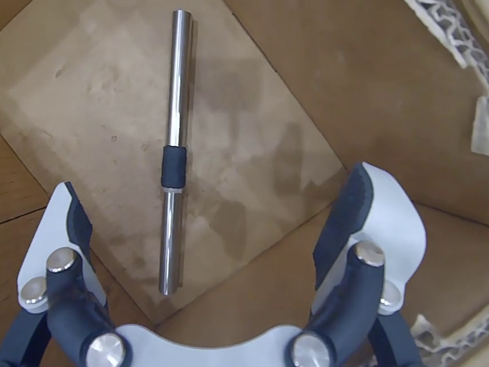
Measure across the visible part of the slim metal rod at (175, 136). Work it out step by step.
True size: about 23.8 cm
Edge pixels: (167, 296), (183, 10)
Size in pixels = sqrt((183 - 167)^2 + (296 - 10)^2) = 286 px
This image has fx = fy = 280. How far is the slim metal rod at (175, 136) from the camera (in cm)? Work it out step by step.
Distance from the camera = focal length * true size / size in pixels = 280 * 23.8 / 286 = 23.3 cm
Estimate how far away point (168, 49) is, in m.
0.237
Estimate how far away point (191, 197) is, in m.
0.242
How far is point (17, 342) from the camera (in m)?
0.071
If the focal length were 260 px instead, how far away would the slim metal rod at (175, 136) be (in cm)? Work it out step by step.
Distance from the camera = focal length * true size / size in pixels = 260 * 23.8 / 286 = 21.6 cm
